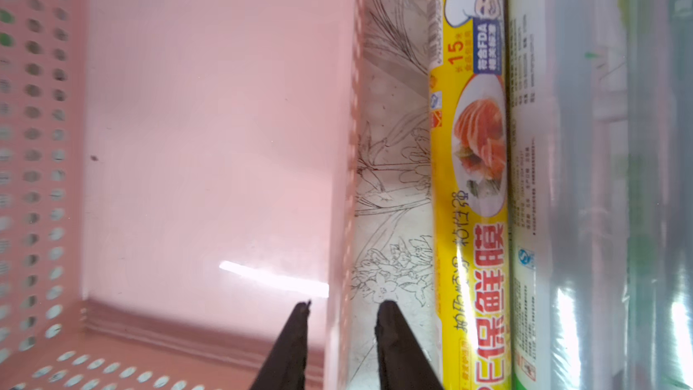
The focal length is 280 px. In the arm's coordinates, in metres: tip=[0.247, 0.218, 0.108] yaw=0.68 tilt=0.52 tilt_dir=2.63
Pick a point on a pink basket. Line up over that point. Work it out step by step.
Pink basket: at (211, 86)
Spot straight below the gripper: (376, 240)
Gap right in the picture ~ -0.128 m
Gap up in the picture ~ 0.105 m
Picture right, in the arm's axes = (cos(yaw), sin(yaw)) = (cos(0.68), sin(0.68)) = (0.778, 0.629)
Picture up, in the arm's axes = (-sin(yaw), cos(yaw)) = (-0.629, 0.778)
Move = gap right * picture right + gap up * picture up = -0.128 * (0.778, 0.629) + 0.105 * (-0.629, 0.778) = (-0.166, 0.001) m
New position = tip + move = (0.247, 0.218) + (-0.166, 0.001) = (0.081, 0.219) m
Distance to move = sqrt((-0.166)**2 + 0.001**2) = 0.166 m
Lined up to begin with (within 0.02 m)? 0.166 >= 0.02, so no
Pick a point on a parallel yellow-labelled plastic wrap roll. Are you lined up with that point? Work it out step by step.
Parallel yellow-labelled plastic wrap roll: at (467, 173)
Spot straight below the gripper: (376, 240)
Gap right in the picture ~ 0.051 m
Gap up in the picture ~ 0.046 m
Picture right, in the arm's axes = (cos(yaw), sin(yaw)) = (cos(0.68), sin(0.68)) = (0.778, 0.629)
Picture up, in the arm's axes = (-sin(yaw), cos(yaw)) = (-0.629, 0.778)
Move = gap right * picture right + gap up * picture up = 0.051 * (0.778, 0.629) + 0.046 * (-0.629, 0.778) = (0.011, 0.068) m
New position = tip + move = (0.247, 0.218) + (0.011, 0.068) = (0.258, 0.286) m
Distance to move = sqrt(0.011**2 + 0.068**2) = 0.069 m
Lined up (within 0.02 m)? 0.069 >= 0.02, so no
